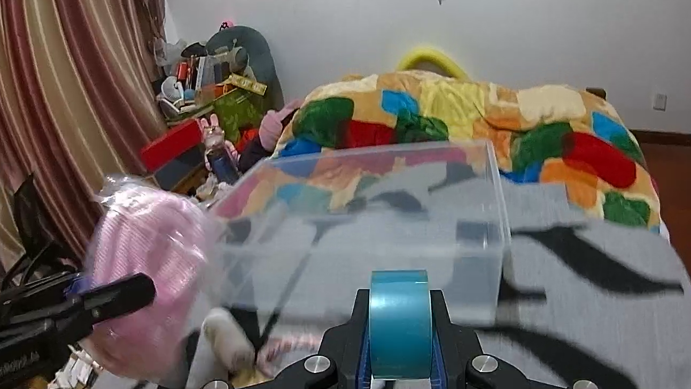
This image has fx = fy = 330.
I'd like to know the width of the teal tape roll.
~18 millimetres.
Need depth of the teal tape roll from the camera.
~94 millimetres.
